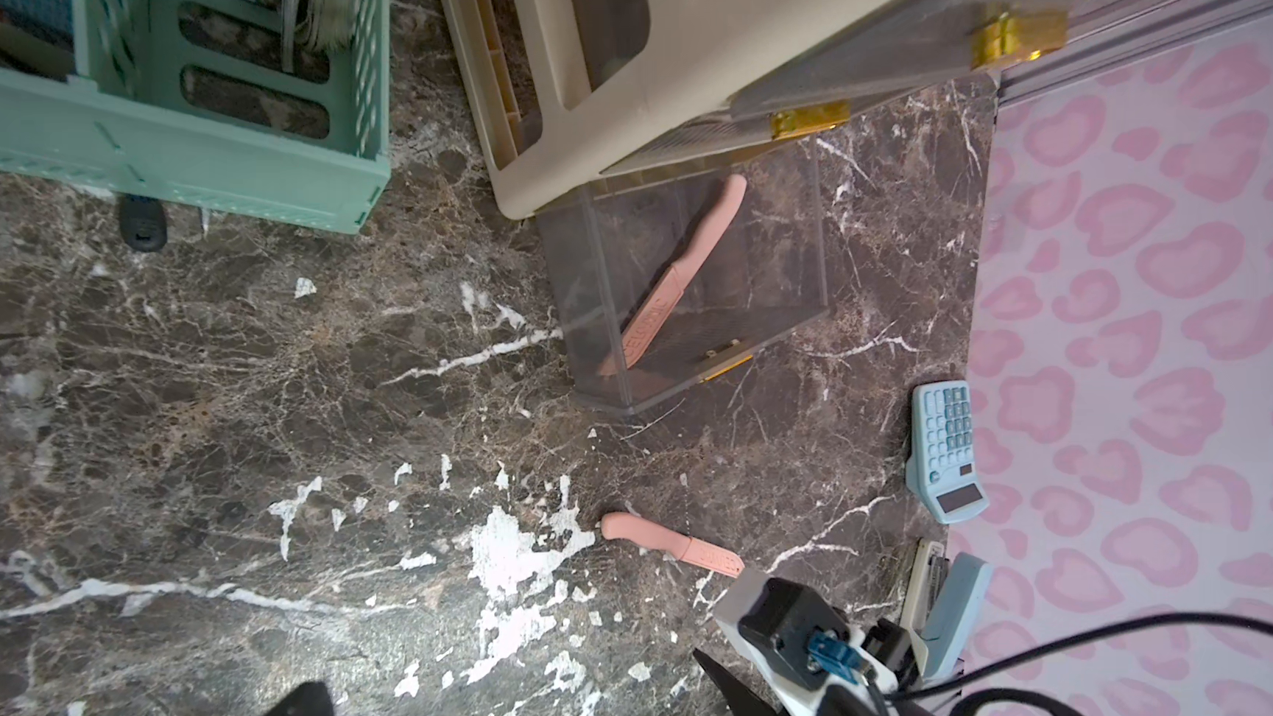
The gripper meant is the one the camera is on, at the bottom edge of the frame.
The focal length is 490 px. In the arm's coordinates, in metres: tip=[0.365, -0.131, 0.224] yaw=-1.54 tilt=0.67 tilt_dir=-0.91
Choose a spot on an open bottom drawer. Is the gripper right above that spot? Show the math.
Open bottom drawer: pixel (720, 364)
Going straight down, the gripper lands at: (363, 498)
Error right in the picture ≈ 0.195 m
Error up in the picture ≈ 0.068 m
Picture right, in the arm's axes = (cos(yaw), sin(yaw)) = (cos(-1.54), sin(-1.54)) = (0.031, -1.000)
Picture up, in the arm's axes = (-sin(yaw), cos(yaw)) = (1.000, 0.031)
Move = error right × picture right + error up × picture up = 0.195 × (0.031, -1.000) + 0.068 × (1.000, 0.031) = (0.074, -0.193) m
Target = tip + move = (0.365, -0.131) + (0.074, -0.193) = (0.439, -0.324) m
Distance to move = √(0.074² + (-0.193)²) = 0.207 m
Lined up (within 0.02 m)? 0.207 ≥ 0.02, so no
